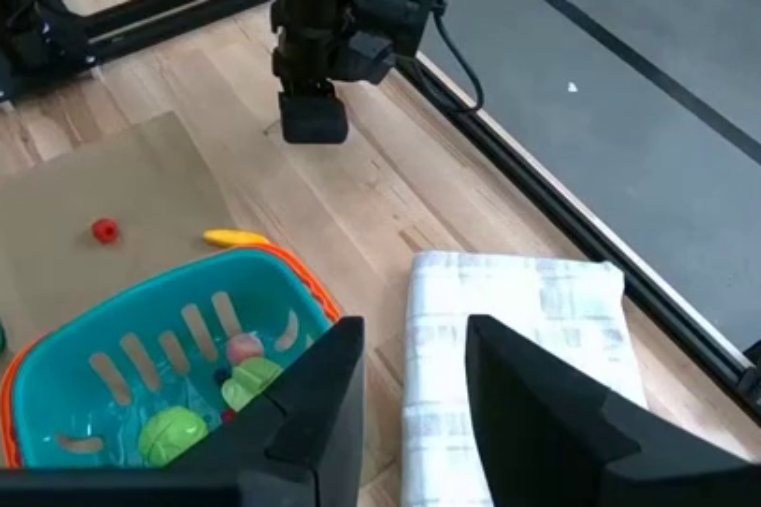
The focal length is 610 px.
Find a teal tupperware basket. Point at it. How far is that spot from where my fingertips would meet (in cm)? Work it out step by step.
Where the fingertips would meet: pixel (424, 340), depth ≈ 10.9 cm
Teal tupperware basket: pixel (131, 360), depth ≈ 50.2 cm
Ahead = object depth - fingertip depth = 50.2 - 10.9 = 39.3 cm
Right of the fingertips ≈ -20.4 cm
Down from the fingertips ≈ 8.4 cm
Straight-line distance = √(ahead² + right² + down²) = √(39.3² + (-20.4)² + 8.4²) = 45.1 cm
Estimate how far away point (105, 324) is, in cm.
45.7
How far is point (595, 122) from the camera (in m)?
2.017
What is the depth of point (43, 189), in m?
0.638
